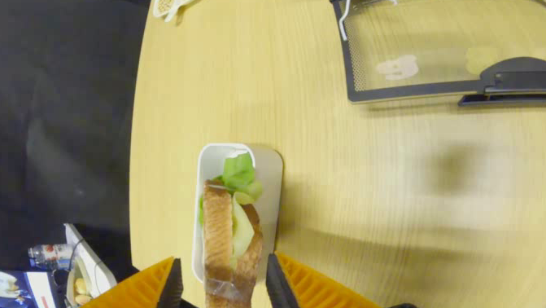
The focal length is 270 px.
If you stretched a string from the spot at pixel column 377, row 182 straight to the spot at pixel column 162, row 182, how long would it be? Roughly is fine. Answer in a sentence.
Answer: The Euclidean distance from the spot at pixel column 377, row 182 to the spot at pixel column 162, row 182 measures 27 cm.
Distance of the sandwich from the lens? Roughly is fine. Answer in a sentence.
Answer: The sandwich is at a depth of 14 cm.
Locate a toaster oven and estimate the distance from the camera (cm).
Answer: I can't tell, because I don't see any toaster oven.
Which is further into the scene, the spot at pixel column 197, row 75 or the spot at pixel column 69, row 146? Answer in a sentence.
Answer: Out of the spot at pixel column 197, row 75 and the spot at pixel column 69, row 146, the one further from the camera is the spot at pixel column 69, row 146.
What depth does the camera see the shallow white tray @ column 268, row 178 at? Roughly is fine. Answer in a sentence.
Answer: As far as I can tell, the shallow white tray @ column 268, row 178 is 22 cm from the camera.
